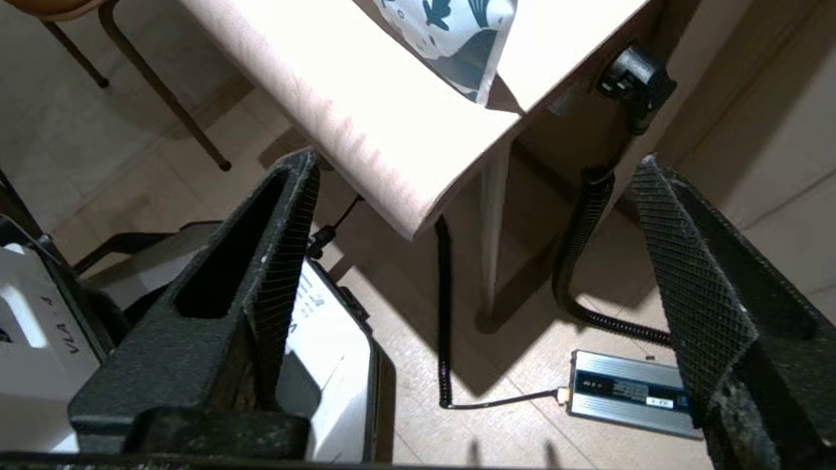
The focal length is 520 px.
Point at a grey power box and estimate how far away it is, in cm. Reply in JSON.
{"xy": [627, 392], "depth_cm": 90.7}
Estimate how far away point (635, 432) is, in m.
0.880
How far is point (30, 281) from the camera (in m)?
0.434
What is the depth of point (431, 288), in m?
1.000
